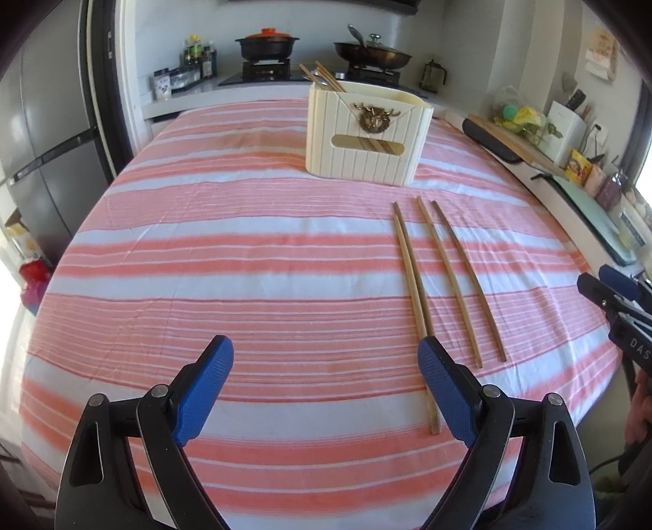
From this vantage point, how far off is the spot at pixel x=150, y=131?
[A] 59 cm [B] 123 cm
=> [A]
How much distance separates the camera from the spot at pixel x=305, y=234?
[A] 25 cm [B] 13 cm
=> [A]
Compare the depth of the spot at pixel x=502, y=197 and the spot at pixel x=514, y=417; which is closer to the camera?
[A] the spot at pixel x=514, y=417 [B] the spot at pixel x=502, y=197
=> [A]
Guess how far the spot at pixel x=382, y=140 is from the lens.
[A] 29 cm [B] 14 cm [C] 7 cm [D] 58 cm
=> [A]
